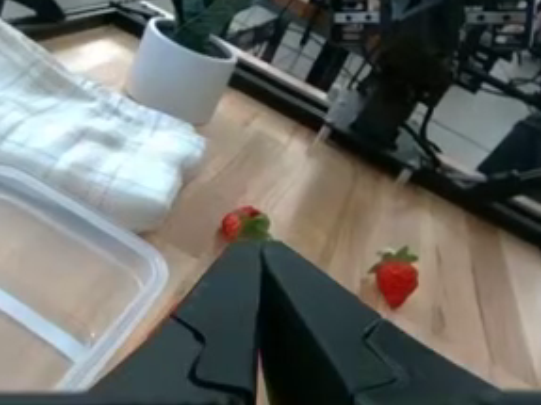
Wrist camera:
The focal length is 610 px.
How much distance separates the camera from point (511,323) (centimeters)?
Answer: 55.8 centimeters from the camera.
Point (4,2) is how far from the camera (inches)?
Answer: 25.2 inches, roughly.
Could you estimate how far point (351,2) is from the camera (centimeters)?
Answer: That's 60.2 centimeters.
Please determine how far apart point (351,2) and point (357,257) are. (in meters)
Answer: roughly 0.252 meters
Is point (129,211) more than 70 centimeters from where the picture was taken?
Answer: No.
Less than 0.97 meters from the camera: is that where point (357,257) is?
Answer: Yes.
